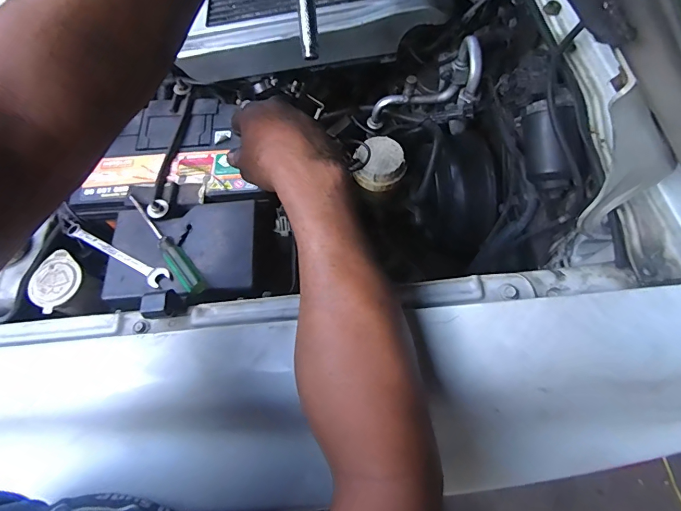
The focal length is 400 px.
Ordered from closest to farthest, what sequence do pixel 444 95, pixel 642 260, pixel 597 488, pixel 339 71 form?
pixel 642 260 < pixel 444 95 < pixel 339 71 < pixel 597 488

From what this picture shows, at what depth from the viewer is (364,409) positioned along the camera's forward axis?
0.877 feet

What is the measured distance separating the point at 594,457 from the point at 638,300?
191 millimetres

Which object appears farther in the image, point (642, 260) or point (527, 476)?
point (527, 476)

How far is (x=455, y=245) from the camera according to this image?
2.061 ft

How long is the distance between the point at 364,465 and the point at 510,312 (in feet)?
0.56

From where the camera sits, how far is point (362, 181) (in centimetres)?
59.4

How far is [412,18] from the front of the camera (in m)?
0.50

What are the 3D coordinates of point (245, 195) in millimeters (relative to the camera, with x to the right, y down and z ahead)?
(-120, -75, 500)

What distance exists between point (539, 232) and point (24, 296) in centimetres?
61.8

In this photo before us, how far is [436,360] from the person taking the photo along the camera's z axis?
0.34 metres

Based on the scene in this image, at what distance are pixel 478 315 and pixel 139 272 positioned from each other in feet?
1.19

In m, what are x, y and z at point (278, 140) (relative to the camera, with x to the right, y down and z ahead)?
(-0.050, -0.093, 0.319)

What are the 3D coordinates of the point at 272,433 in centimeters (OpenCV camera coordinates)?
(-6.4, 16.7, 37.4)

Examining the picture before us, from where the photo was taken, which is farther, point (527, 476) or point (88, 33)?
point (527, 476)

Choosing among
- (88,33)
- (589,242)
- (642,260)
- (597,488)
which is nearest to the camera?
(88,33)

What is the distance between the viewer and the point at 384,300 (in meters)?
0.30

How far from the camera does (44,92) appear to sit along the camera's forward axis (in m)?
0.23

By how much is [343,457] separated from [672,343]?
0.882 feet

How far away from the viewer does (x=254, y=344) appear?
35.3 cm

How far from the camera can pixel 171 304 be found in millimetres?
386

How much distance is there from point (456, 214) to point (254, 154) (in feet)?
1.25

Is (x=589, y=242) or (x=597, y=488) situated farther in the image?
(x=597, y=488)
